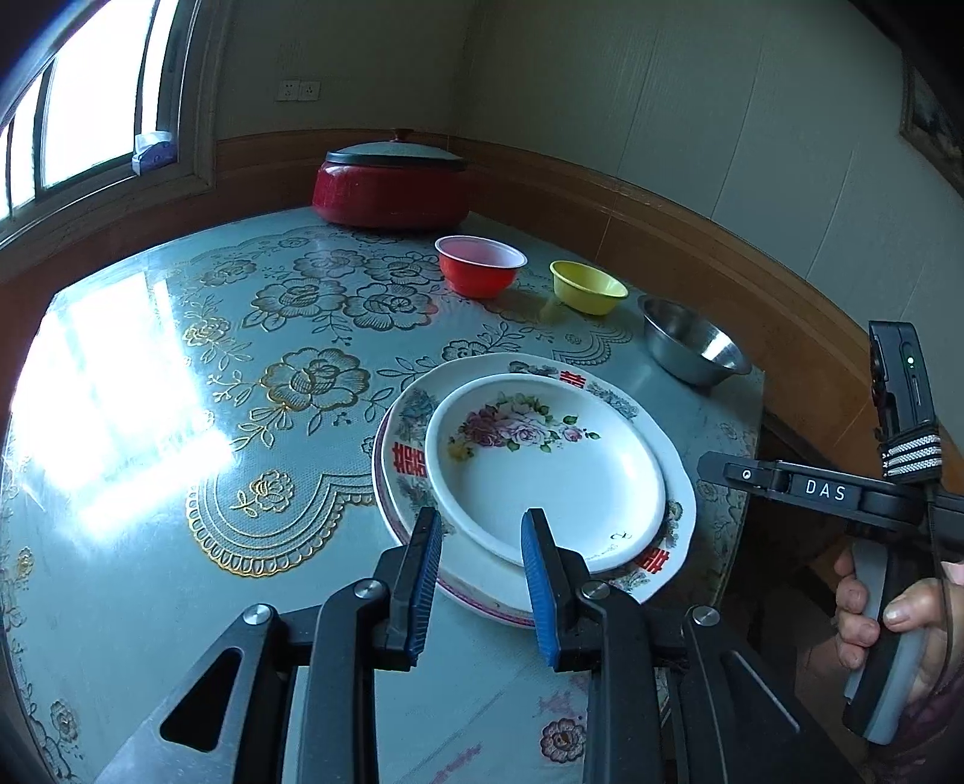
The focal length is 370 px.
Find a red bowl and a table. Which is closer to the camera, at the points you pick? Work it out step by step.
Red bowl: pixel (479, 275), depth ≈ 41.0 cm
Table: pixel (181, 362), depth ≈ 26.6 cm
Comparison: 26.6 < 41.0
Answer: table
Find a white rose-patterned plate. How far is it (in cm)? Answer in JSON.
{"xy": [543, 465], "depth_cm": 24.2}
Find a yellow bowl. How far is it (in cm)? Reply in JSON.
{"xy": [588, 296], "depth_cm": 45.0}
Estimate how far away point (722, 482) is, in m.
0.179
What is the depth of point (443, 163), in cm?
55.4
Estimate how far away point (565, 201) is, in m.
1.299
